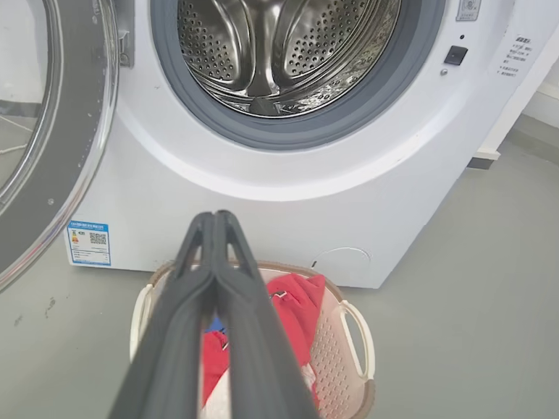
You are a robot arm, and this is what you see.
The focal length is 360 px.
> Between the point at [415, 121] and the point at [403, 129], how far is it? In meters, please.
0.019 meters.
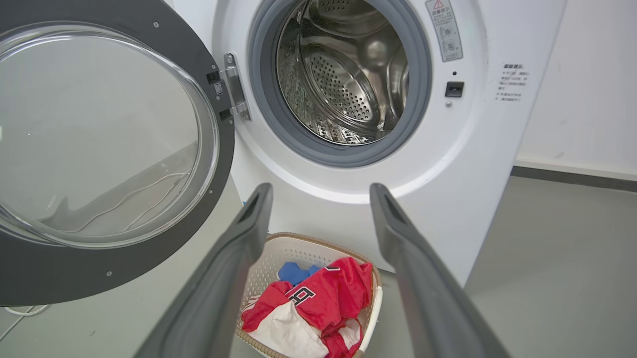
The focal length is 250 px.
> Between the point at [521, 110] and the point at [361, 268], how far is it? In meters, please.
0.379 meters.
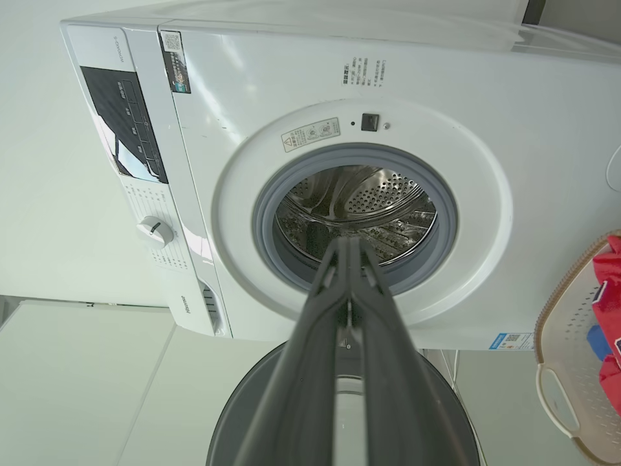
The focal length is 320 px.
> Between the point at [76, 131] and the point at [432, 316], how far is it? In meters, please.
1.197 meters.
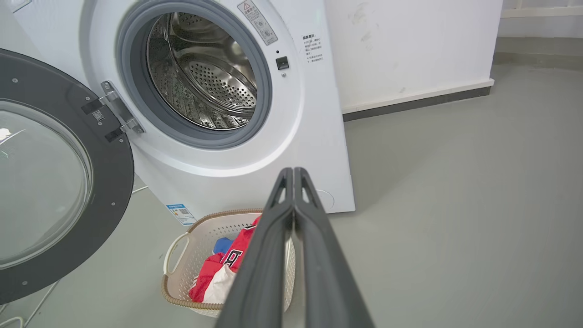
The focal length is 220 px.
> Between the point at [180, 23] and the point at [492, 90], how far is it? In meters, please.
1.347 meters.
